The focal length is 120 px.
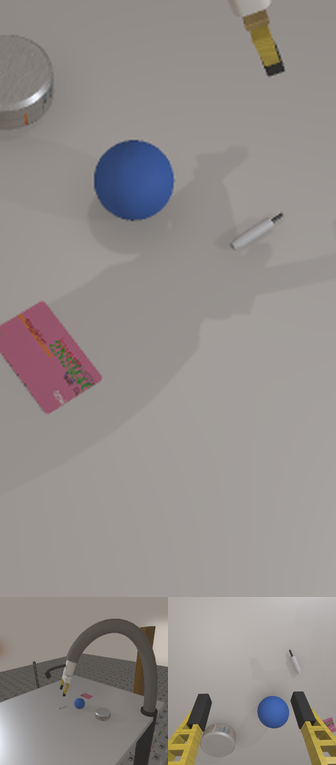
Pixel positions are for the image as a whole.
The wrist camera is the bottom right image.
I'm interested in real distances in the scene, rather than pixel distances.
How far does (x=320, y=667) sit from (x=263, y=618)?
156 millimetres

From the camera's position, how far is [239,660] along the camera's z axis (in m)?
0.249

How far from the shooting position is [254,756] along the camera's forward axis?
362mm

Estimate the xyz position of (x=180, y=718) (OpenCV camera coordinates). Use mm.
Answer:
(-176, 94, 301)

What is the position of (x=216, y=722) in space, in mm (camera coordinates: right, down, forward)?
(-89, 106, 309)

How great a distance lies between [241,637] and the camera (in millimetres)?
232

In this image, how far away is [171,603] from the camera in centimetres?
20.8

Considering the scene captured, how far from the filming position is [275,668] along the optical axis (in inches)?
10.18

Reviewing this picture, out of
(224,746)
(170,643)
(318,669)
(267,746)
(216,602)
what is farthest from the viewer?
(267,746)

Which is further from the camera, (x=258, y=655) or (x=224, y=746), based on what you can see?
(x=224, y=746)

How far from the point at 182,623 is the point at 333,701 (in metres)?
0.367

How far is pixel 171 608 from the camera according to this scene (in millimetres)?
211

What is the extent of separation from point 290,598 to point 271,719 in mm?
218

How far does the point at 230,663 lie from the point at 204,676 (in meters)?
0.064

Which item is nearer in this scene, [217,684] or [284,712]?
[284,712]

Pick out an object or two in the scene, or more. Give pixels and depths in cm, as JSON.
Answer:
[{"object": "plug", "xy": [295, 663], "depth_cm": 24.5}, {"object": "can", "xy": [218, 740], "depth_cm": 28.6}, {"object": "ball", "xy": [273, 712], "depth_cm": 22.9}]

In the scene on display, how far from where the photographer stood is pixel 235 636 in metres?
0.232

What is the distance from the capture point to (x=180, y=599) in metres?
0.206
